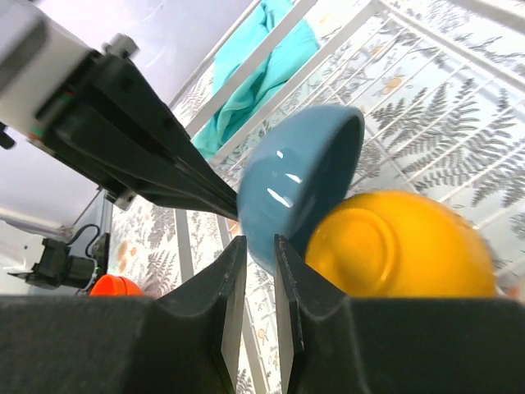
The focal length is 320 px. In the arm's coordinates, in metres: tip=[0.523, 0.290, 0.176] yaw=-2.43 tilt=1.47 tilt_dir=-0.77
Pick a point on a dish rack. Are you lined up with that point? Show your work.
Dish rack: at (431, 75)
Where the gripper would land, going straight down: (268, 246)
Error right in the picture ≈ 0.084 m
Error up in the picture ≈ 0.193 m
Picture right, in the arm's axes = (cos(yaw), sin(yaw)) = (cos(-2.43), sin(-2.43)) = (-0.757, -0.653)
Picture up, in the arm's axes = (-sin(yaw), cos(yaw)) = (0.653, -0.757)
Move = error right * picture right + error up * picture up = 0.084 * (-0.757, -0.653) + 0.193 * (0.653, -0.757) = (0.062, -0.201) m
Target = tip + move = (0.523, 0.290) + (0.062, -0.201) = (0.585, 0.089) m
Distance to move = sqrt(0.062^2 + (-0.201)^2) = 0.210 m
Lined up (within 0.02 m)? 0.210 >= 0.02, so no
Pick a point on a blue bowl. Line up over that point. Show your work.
Blue bowl: at (299, 170)
Where the gripper would land, going straight down: (268, 246)
Error right in the picture ≈ 0.028 m
Error up in the picture ≈ 0.023 m
Picture right, in the arm's axes = (cos(yaw), sin(yaw)) = (cos(-2.43), sin(-2.43)) = (-0.757, -0.653)
Picture up, in the arm's axes = (-sin(yaw), cos(yaw)) = (0.653, -0.757)
Move = error right * picture right + error up * picture up = 0.028 * (-0.757, -0.653) + 0.023 * (0.653, -0.757) = (-0.006, -0.036) m
Target = tip + move = (0.523, 0.290) + (-0.006, -0.036) = (0.517, 0.254) m
Distance to move = sqrt((-0.006)^2 + (-0.036)^2) = 0.036 m
Lined up before moving (within 0.02 m)? 0.036 >= 0.02, so no
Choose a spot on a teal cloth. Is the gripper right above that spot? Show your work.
Teal cloth: at (294, 51)
Where the gripper would land, going straight down: (268, 246)
Error right in the picture ≈ -0.045 m, ignoring height (the point only appears right of the landing spot because of the viewpoint)
Error up in the picture ≈ 0.326 m
Picture right, in the arm's axes = (cos(yaw), sin(yaw)) = (cos(-2.43), sin(-2.43)) = (-0.757, -0.653)
Picture up, in the arm's axes = (-sin(yaw), cos(yaw)) = (0.653, -0.757)
Move = error right * picture right + error up * picture up = -0.045 * (-0.757, -0.653) + 0.326 * (0.653, -0.757) = (0.247, -0.217) m
Target = tip + move = (0.523, 0.290) + (0.247, -0.217) = (0.770, 0.073) m
Distance to move = sqrt(0.247^2 + (-0.217)^2) = 0.329 m
Lined up (within 0.02 m)? 0.329 >= 0.02, so no
